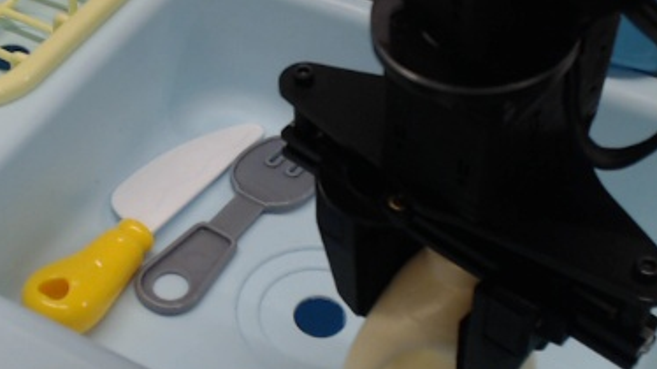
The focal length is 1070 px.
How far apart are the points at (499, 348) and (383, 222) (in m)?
0.044
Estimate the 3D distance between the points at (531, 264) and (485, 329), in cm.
2.1
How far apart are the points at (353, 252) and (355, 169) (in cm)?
2.2
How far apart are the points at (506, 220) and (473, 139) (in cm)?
2.7
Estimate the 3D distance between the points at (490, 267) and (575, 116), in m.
0.039
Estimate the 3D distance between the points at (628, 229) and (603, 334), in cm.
2.4
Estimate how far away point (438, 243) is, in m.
0.255
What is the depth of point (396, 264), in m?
0.291
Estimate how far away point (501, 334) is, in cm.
24.1
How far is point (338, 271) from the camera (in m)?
0.282
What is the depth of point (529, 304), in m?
0.231
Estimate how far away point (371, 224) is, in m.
0.259
